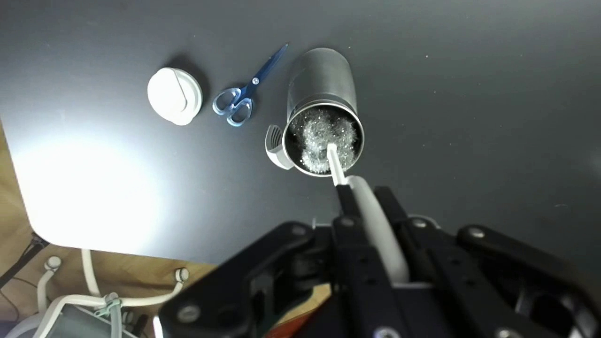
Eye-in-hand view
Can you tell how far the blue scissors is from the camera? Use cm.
57.4 cm.

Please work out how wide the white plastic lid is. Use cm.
8.7 cm.

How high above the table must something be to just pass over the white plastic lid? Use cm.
1.8 cm.

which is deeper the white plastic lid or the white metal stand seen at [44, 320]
The white metal stand.

